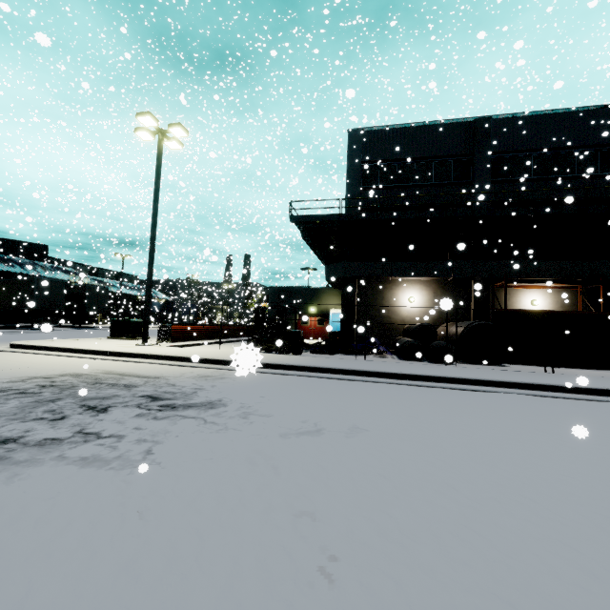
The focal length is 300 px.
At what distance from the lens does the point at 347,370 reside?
9008 mm

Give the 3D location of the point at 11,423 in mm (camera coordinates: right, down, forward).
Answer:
(-3911, 1584, 4070)

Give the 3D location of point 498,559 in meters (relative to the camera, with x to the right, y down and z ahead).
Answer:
(1.28, 1.69, 2.02)

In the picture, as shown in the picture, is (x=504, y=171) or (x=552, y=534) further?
(x=504, y=171)

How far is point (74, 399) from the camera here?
211 inches

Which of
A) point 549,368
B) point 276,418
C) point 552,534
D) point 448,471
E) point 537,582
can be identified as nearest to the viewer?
point 537,582

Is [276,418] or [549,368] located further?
[549,368]

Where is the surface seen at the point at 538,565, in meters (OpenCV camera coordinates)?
(1.52, 1.70, 1.99)

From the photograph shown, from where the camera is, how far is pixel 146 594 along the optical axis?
5.48 ft

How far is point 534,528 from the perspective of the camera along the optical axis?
2363 mm

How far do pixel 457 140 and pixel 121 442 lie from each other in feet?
77.4

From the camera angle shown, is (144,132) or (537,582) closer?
(537,582)

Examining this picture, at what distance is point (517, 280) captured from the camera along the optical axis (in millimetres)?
16688

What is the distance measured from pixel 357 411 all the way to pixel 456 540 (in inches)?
130

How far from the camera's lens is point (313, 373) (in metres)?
9.13

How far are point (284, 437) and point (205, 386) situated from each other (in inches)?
138

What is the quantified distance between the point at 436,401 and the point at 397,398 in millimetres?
796

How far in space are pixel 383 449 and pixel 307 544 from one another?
1979mm

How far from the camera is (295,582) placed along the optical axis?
178cm

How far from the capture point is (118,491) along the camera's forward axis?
8.56 ft

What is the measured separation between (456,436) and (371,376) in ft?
14.7

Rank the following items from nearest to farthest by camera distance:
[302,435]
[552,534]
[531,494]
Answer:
1. [552,534]
2. [531,494]
3. [302,435]

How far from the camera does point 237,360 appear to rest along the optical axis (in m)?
1.28
